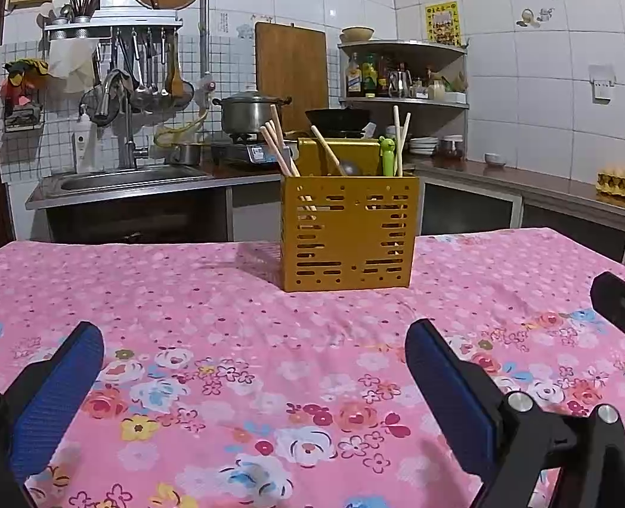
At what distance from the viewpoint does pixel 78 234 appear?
3.140ft

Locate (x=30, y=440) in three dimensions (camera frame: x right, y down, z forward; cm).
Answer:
(-5.9, 4.4, 5.6)

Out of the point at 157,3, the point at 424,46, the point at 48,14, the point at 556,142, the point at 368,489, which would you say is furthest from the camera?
the point at 424,46

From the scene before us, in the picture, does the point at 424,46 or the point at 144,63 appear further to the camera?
the point at 424,46

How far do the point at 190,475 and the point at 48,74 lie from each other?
4.698 ft

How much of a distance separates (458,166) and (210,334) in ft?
5.308

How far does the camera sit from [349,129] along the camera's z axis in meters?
1.587

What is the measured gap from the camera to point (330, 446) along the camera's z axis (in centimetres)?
21.0

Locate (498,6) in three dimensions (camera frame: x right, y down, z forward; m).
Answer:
(1.107, -1.301, 1.511)

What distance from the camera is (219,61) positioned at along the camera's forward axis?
152.3cm

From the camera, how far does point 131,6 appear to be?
3.905 ft

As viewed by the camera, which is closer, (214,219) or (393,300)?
(393,300)

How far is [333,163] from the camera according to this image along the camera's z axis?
0.440 meters

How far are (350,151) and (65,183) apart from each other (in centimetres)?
106.9

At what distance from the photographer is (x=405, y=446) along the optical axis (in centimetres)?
20.8

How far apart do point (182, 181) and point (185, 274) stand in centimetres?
68.9

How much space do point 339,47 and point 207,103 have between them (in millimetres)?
908

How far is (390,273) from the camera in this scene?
432mm

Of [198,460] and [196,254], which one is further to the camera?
[196,254]

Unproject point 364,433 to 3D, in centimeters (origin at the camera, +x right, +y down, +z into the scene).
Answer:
(3.8, 11.8, 22.2)

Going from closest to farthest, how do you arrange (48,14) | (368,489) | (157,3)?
(368,489) → (48,14) → (157,3)

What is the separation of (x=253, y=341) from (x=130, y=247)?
31.9 cm

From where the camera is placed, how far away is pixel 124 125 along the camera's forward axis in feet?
4.355
